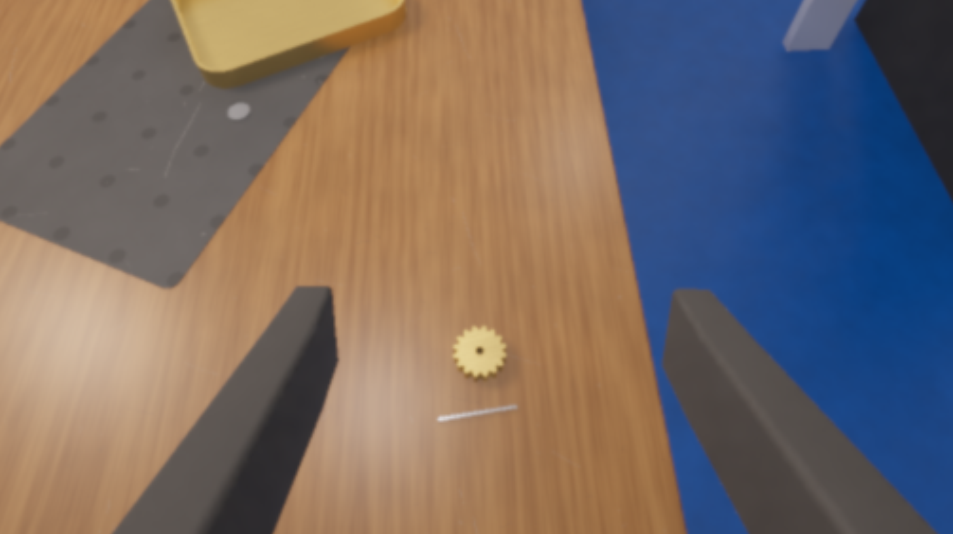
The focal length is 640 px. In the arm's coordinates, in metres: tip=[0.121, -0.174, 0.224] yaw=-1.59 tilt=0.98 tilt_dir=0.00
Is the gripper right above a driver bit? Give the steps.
Driver bit: pixel (478, 413)
Where the gripper would land if lowered vertically: (491, 523)
Gap right in the image ≈ -0.008 m
Gap up in the image ≈ 0.068 m
Image right, in the arm's axes = (cos(yaw), sin(yaw)) = (cos(-1.59), sin(-1.59)) = (-0.019, -1.000)
Image up, in the arm's axes = (-sin(yaw), cos(yaw)) = (1.000, -0.019)
Move = gap right * image right + gap up * image up = -0.008 * (-0.019, -1.000) + 0.068 * (1.000, -0.019) = (0.068, 0.007) m
Goal = tip + move = (0.121, -0.174) + (0.068, 0.007) = (0.189, -0.167) m
Length of the move = sqrt(0.068^2 + 0.007^2) = 0.068 m
Lined up (within 0.02 m)? 0.068 >= 0.02, so no
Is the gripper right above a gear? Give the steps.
Gear: pixel (472, 356)
Where the gripper would land if lowered vertically: (491, 523)
Gap right in the image ≈ -0.012 m
Gap up in the image ≈ 0.105 m
Image right, in the arm's axes = (cos(yaw), sin(yaw)) = (cos(-1.59), sin(-1.59)) = (-0.019, -1.000)
Image up, in the arm's axes = (-sin(yaw), cos(yaw)) = (1.000, -0.019)
Move = gap right * image right + gap up * image up = -0.012 * (-0.019, -1.000) + 0.105 * (1.000, -0.019) = (0.105, 0.010) m
Goal = tip + move = (0.121, -0.174) + (0.105, 0.010) = (0.226, -0.164) m
Length of the move = sqrt(0.105^2 + 0.010^2) = 0.105 m
Lined up (within 0.02 m)? 0.105 >= 0.02, so no
